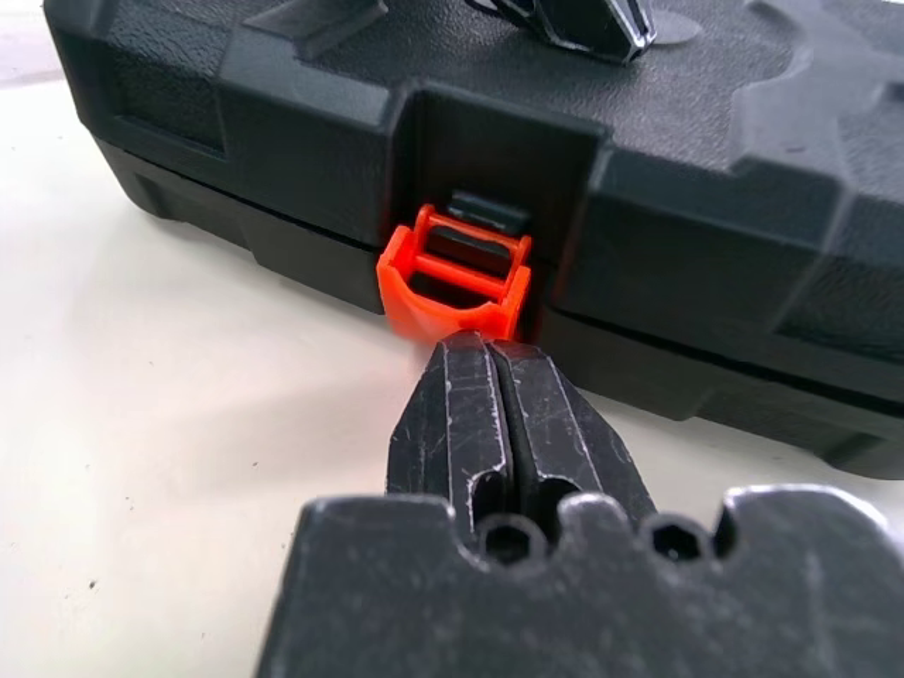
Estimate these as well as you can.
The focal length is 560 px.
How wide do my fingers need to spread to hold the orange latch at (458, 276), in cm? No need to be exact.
3 cm
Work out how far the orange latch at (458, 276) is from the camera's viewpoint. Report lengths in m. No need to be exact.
0.10 m
